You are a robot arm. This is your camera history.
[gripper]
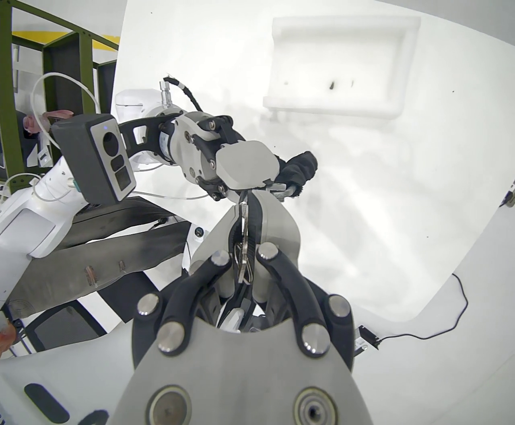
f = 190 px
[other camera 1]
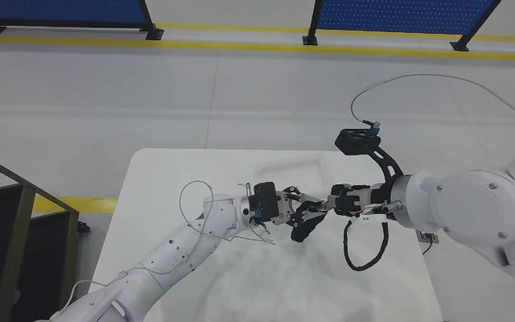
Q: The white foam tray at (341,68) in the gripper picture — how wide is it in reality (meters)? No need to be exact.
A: 0.18m
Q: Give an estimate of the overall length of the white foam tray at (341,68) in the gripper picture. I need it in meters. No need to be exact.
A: 0.26m
